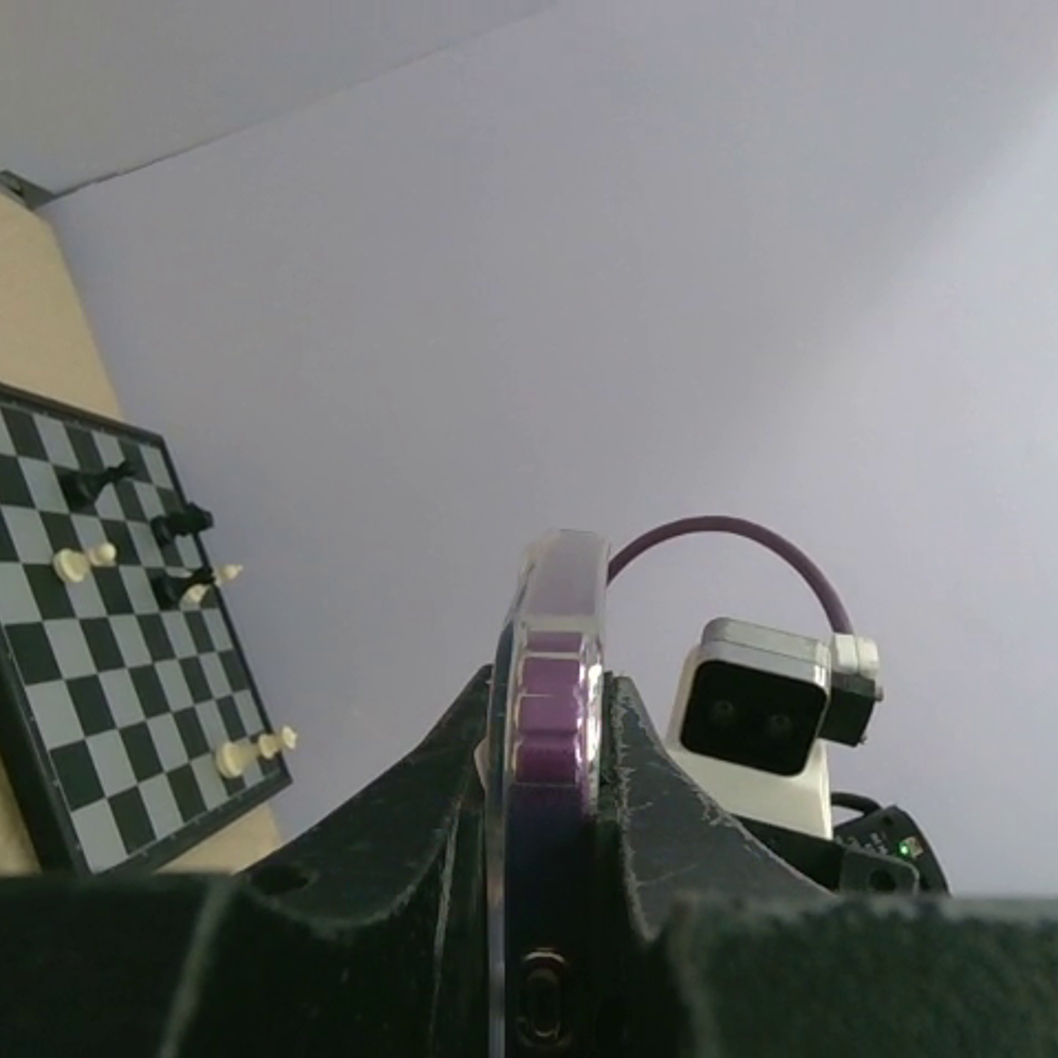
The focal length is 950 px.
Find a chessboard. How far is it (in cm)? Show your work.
Pixel: (115, 688)
Edges: (5, 386), (177, 853)
Size in pixels = √((177 - 5)² + (853 - 386)²) = 498 px
Real size ≈ 31.2 cm
Distance = focal length · real size / size in pixels = 950 · 31.2 / 498 = 59.5 cm
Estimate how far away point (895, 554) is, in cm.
84.3
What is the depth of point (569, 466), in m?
0.834
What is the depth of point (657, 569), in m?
0.829
